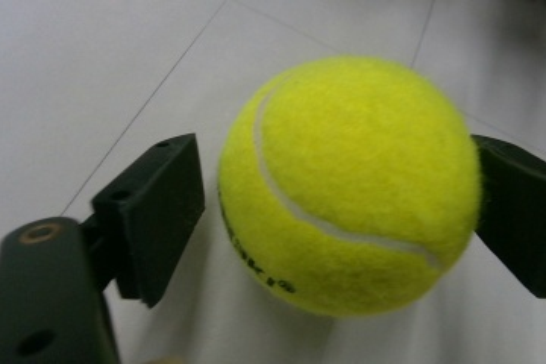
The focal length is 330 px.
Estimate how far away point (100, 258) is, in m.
0.065
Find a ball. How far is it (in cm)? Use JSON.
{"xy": [349, 185], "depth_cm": 5.9}
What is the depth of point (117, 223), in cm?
6.5
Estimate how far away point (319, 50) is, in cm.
15.3
